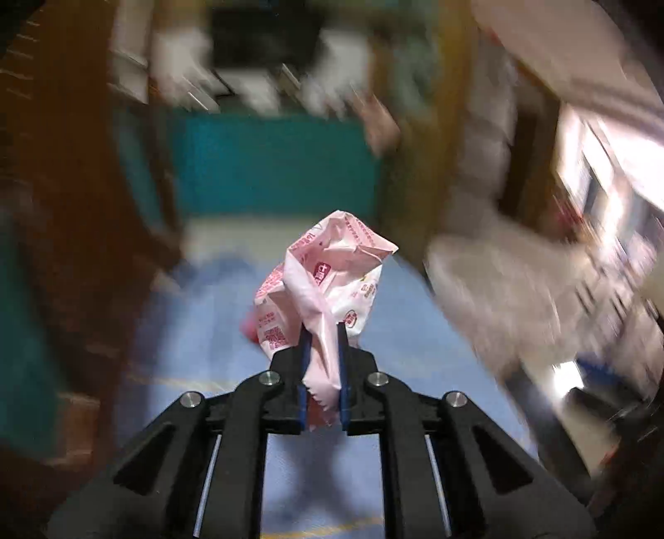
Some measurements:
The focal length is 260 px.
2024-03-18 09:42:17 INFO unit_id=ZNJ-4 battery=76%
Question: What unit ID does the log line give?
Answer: The unit ID in the log line is ZNJ-4.

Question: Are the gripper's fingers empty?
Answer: No, they're holding something.

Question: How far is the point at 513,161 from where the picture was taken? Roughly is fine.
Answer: 2.8 metres

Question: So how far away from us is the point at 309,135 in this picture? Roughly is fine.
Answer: 1.4 metres

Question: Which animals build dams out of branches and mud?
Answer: Beavers build dams out of branches and mud.

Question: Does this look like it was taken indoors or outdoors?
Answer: Indoors, in a cluttered room

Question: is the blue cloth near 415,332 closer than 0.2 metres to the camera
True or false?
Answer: False

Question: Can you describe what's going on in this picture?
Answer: A black two-fingered gripper is holding a crumpled pink and white wrapper above a blue surface. The background is blurry, with a teal panel at the back, brown shapes on the left and a bright area on the right.

